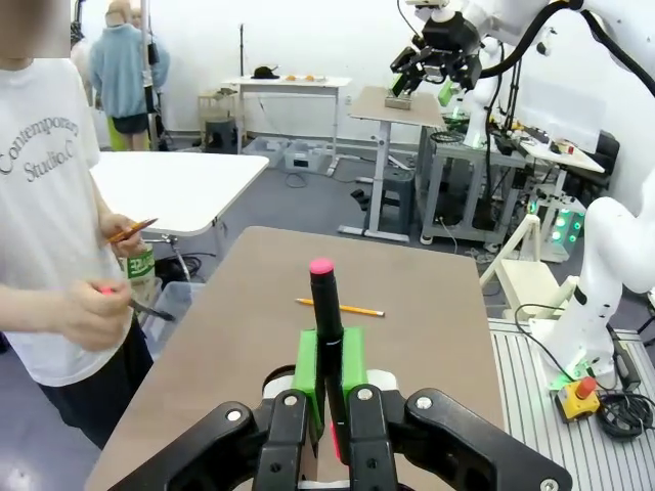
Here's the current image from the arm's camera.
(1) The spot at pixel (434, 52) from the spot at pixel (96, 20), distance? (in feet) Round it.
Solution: 17
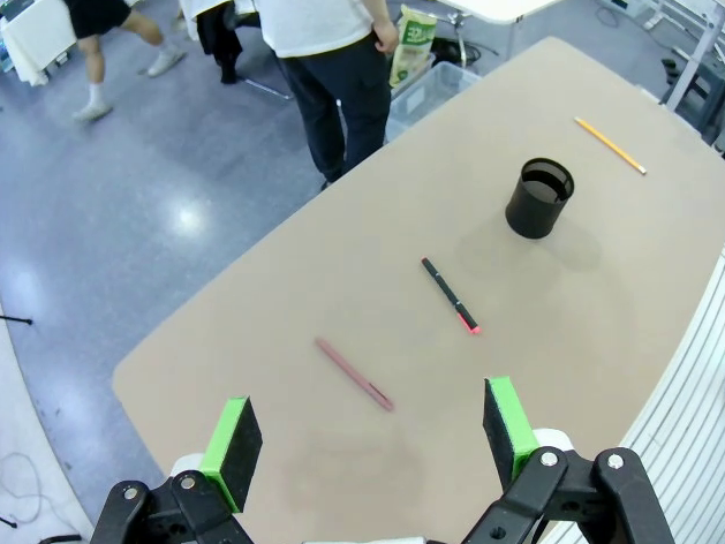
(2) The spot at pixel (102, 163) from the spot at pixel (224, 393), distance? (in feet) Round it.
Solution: 7
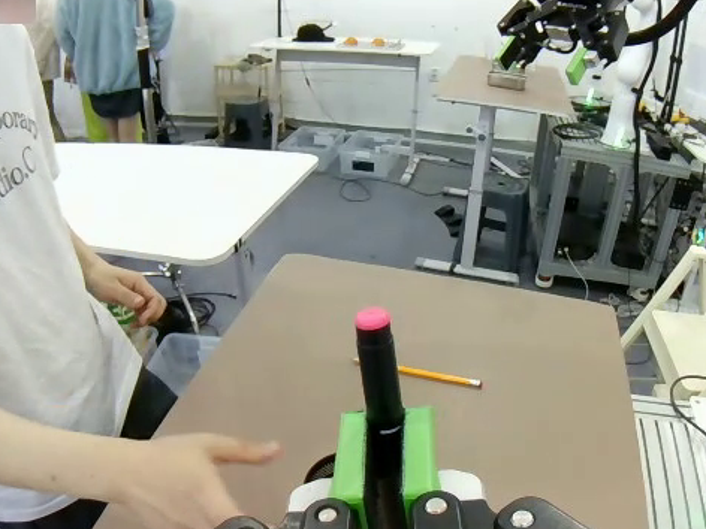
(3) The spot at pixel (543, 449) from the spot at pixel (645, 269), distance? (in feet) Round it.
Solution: 7
